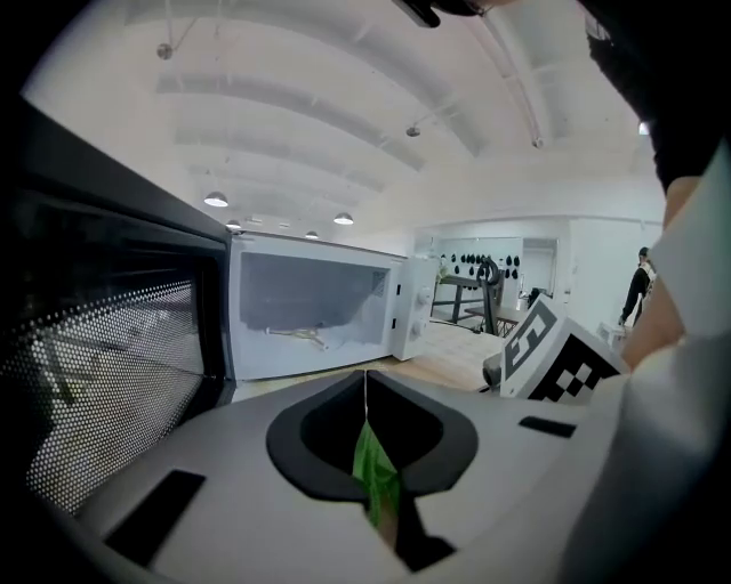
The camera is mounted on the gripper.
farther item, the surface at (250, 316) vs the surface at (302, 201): The surface at (302, 201).
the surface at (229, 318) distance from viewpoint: 21 cm.
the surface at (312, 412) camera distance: 6 cm.
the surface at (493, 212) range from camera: 255 cm.
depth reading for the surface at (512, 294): 370 cm.
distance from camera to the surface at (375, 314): 42 cm.
